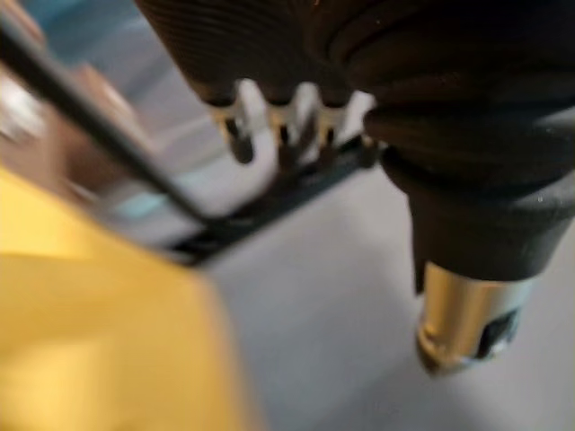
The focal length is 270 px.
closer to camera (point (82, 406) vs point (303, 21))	point (303, 21)
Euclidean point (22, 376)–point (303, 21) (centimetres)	16
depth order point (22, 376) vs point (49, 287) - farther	point (49, 287)
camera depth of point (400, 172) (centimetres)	9
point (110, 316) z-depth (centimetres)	15
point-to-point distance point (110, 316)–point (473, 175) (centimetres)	18
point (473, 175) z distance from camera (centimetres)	8
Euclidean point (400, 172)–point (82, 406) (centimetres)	16
